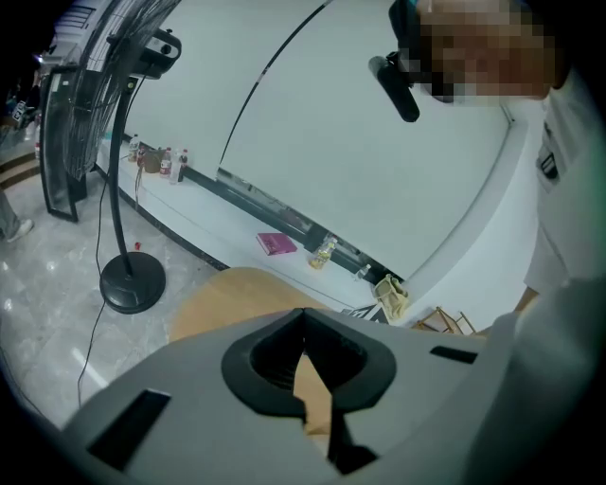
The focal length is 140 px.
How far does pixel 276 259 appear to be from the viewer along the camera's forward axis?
835mm

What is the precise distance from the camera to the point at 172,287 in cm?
67.3

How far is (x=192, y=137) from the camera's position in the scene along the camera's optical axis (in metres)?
0.70

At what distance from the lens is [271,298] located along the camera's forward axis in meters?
0.52

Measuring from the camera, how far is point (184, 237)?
85.5 cm

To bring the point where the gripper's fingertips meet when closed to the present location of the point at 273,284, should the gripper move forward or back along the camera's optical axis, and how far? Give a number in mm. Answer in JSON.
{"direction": "forward", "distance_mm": 472}

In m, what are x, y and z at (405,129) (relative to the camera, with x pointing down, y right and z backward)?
(-0.663, 0.606, -0.607)

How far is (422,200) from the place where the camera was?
0.79 m

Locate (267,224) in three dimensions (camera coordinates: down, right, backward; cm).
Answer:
(-13.3, -27.4, -107.6)

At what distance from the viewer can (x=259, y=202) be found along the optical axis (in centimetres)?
112.2

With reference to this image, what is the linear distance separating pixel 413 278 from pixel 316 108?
1.45 meters

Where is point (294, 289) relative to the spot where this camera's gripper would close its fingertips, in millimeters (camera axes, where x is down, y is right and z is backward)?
(165, -45, -518)

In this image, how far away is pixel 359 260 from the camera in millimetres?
1208

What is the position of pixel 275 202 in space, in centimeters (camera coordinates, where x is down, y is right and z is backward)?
(-31.5, -22.6, -111.6)

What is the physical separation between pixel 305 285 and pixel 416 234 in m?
0.89

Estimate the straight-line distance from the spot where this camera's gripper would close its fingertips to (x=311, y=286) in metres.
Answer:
0.84

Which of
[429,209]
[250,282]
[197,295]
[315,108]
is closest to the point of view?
[197,295]

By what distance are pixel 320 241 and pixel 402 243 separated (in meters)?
0.63

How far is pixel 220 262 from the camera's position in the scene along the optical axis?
91.7cm

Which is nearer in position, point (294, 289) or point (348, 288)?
point (294, 289)

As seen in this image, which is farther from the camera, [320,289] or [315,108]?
[320,289]

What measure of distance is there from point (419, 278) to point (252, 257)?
4.357ft

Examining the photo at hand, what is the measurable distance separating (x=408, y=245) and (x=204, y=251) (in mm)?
1506

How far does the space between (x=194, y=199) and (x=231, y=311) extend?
0.83m

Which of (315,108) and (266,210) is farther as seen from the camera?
(266,210)

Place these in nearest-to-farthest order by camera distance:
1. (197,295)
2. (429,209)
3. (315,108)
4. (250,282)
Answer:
(197,295) < (250,282) < (315,108) < (429,209)

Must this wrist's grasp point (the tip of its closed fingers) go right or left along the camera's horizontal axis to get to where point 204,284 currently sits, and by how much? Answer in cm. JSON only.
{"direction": "left", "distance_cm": 33.8}
